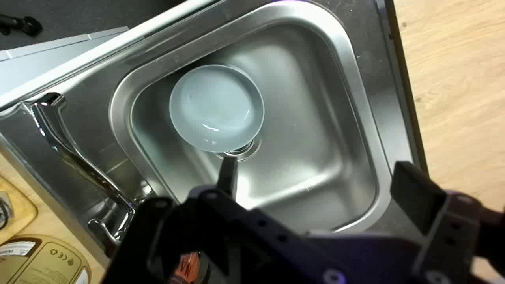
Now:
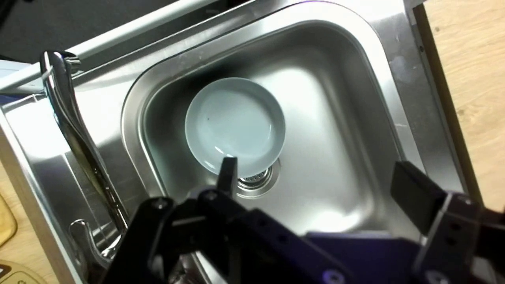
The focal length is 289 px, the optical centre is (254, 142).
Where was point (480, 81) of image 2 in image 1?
[439, 71]
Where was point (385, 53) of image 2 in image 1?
[353, 48]
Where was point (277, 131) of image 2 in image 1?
[256, 107]
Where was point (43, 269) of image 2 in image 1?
[68, 237]
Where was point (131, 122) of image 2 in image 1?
[120, 123]
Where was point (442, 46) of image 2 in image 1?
[407, 41]
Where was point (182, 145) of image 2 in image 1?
[168, 124]
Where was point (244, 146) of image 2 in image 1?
[227, 121]
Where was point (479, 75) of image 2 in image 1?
[438, 66]
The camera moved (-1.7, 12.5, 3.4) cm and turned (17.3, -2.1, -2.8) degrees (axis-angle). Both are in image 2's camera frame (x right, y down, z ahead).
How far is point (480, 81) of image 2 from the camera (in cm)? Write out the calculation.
Same point in image 1: (439, 71)
Lens distortion: small
Corrected for the turn = (439, 71) rotated by (-17.3, 2.1, 2.8) degrees = (451, 168)
Shift in y = 168 - 81 = 87 px
Pixels from centre = 168 - 142 = 26 px
Depth = (focal length * move down - pixels from centre * move ahead) / shift = (289 * 12.5 - 26 * 3.4) / 87 = (3612.5 - 88.4) / 87 = 3524.1 / 87 = 40.5 cm
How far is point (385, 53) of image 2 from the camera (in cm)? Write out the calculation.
Same point in image 1: (353, 48)
Lens distortion: small
Corrected for the turn = (353, 48) rotated by (-17.3, 2.1, 2.8) degrees = (362, 143)
Shift in y = 143 - 53 = 90 px
Pixels from centre = 143 - 142 = 1 px
Depth = (focal length * move down - pixels from centre * move ahead) / shift = (289 * 12.5 - 1 * 3.4) / 90 = (3612.5 - 3.4) / 90 = 3609.1 / 90 = 40.1 cm
